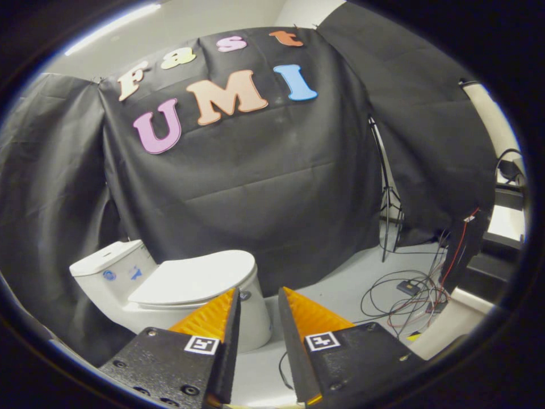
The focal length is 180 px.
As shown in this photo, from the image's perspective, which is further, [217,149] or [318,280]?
[318,280]

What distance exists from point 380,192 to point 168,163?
1140mm

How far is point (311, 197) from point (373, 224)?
537 millimetres

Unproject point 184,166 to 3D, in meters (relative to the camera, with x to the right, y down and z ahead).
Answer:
(-0.392, -0.198, 0.742)

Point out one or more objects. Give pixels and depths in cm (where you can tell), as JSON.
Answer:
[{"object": "white toilet", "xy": [165, 290]}, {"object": "light-stand tripod", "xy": [391, 203], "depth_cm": 97.3}, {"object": "flat white lid", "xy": [198, 276]}]

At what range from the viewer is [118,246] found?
477 mm

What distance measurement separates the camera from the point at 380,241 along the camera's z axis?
1.073 metres

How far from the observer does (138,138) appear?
0.693 m

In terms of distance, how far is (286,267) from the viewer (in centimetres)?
87.6

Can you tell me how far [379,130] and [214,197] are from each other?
37.68 inches

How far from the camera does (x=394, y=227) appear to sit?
112.1 centimetres

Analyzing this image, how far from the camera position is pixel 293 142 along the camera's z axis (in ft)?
2.492

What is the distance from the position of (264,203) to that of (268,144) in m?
0.298

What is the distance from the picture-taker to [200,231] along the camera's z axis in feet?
2.612

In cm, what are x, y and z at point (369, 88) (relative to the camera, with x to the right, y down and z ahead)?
(56.1, -74.6, 69.8)

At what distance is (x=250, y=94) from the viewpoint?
700mm

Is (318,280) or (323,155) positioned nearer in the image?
(323,155)
